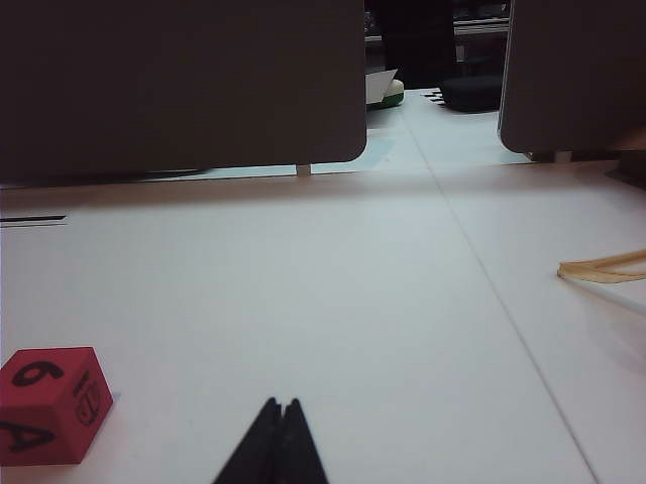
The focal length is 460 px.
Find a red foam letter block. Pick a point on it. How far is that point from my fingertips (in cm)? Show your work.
Where the fingertips would meet: at (285, 419), depth ≈ 9.6 cm
Red foam letter block: at (55, 393), depth ≈ 26.5 cm
Ahead = object depth - fingertip depth = 26.5 - 9.6 = 16.9 cm
Right of the fingertips ≈ -14.8 cm
Down from the fingertips ≈ 5.1 cm
Distance = sqrt(ahead^2 + right^2 + down^2) = sqrt(16.9^2 + (-14.8)^2 + 5.1^2) = 23.0 cm
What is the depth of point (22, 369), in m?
0.284
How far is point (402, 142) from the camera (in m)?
0.880
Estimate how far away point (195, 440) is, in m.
0.293
